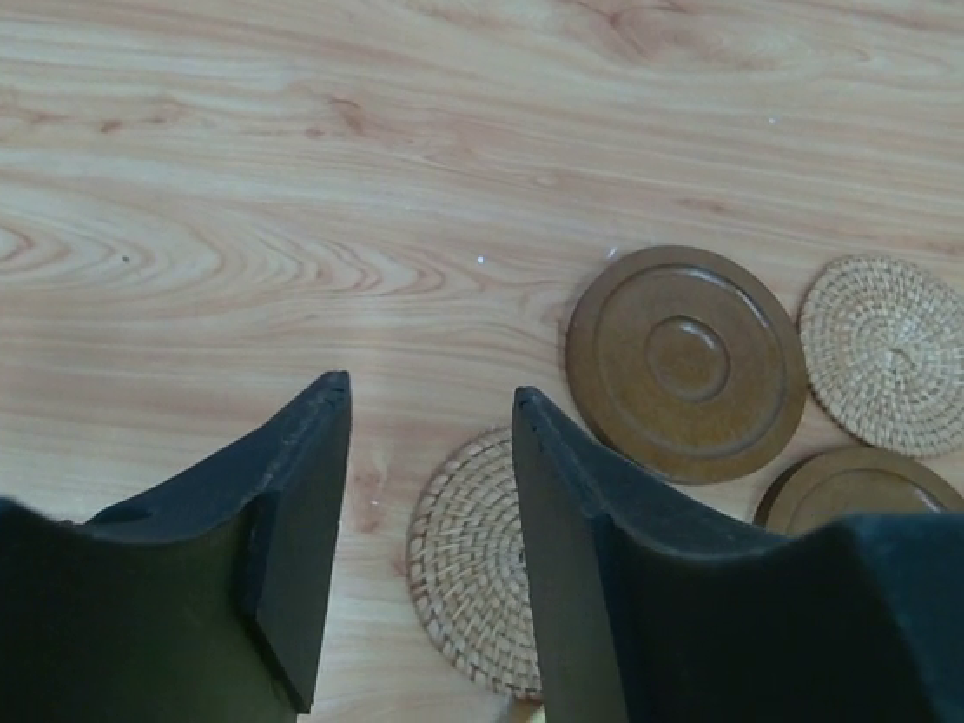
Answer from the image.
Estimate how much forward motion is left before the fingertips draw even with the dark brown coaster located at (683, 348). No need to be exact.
~108mm
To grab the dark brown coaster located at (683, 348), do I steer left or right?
Right
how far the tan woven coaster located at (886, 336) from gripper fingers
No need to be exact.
~283mm
